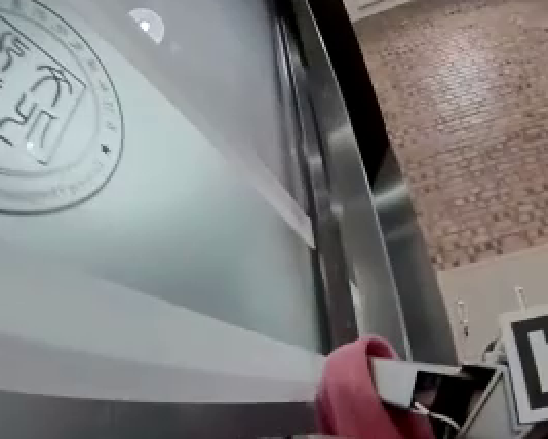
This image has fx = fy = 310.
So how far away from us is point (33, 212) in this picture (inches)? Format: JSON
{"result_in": 4.5}
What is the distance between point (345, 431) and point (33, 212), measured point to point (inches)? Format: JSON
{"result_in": 8.5}
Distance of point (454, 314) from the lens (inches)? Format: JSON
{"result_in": 48.7}
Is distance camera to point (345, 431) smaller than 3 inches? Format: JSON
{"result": false}
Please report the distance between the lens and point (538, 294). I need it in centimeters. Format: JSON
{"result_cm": 113.7}
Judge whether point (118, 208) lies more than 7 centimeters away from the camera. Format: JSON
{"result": true}
